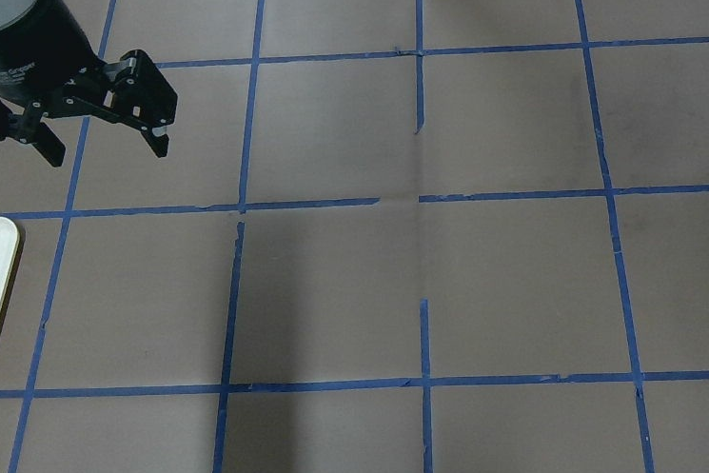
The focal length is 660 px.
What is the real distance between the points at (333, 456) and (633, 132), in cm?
57.0
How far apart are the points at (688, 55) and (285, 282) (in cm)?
64.7
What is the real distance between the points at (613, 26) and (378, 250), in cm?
48.8
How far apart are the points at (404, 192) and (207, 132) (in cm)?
29.9
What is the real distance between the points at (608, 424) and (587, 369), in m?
0.064
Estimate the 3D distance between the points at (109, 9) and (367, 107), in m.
0.456
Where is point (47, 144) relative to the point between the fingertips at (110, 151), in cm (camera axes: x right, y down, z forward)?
-4.5, -0.5, -1.9
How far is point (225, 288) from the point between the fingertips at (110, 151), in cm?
31.3
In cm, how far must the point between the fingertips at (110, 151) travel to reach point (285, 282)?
32.3
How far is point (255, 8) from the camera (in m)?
1.037
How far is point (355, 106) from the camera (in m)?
0.949
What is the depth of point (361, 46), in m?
0.992
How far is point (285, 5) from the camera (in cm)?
103.6
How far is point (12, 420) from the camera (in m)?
0.793
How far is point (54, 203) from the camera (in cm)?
91.0
